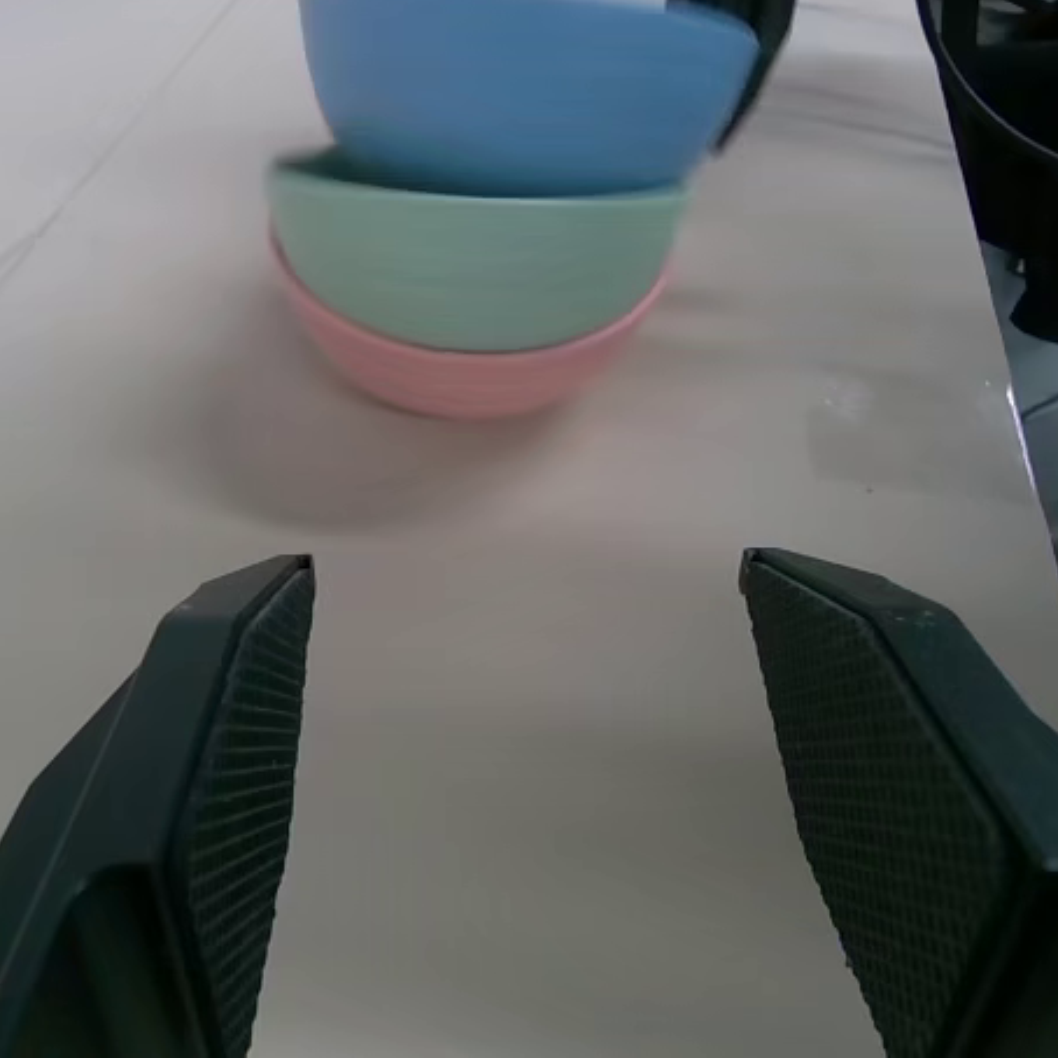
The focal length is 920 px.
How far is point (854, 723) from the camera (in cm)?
7.5
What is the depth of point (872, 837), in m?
0.072
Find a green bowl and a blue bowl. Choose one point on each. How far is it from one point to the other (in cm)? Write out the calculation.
Green bowl: at (432, 271), depth ≈ 24.2 cm
Blue bowl: at (483, 89), depth ≈ 22.9 cm
Gap in the image plane ≈ 4.4 cm
Depth gap = 24.2 - 22.9 = 1.3 cm
Distance = √(gap in the image plane² + depth gap²) = √(4.4² + 1.3²) = 4.6 cm
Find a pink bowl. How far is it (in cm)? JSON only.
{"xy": [422, 381], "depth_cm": 27.2}
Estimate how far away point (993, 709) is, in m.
0.065
